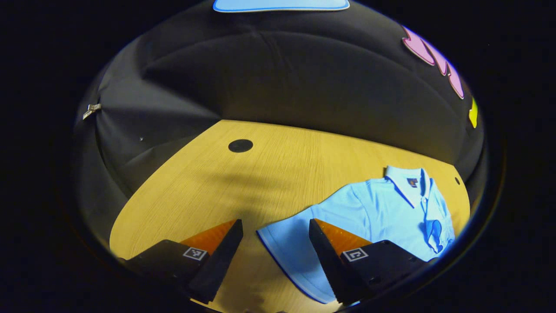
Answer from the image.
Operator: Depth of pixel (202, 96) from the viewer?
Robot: Pixel (202, 96) sits about 11.9in away.
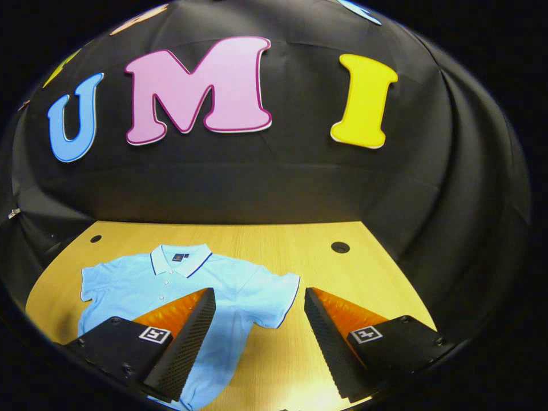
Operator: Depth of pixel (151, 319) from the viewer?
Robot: Pixel (151, 319) sits about 2.8in away.
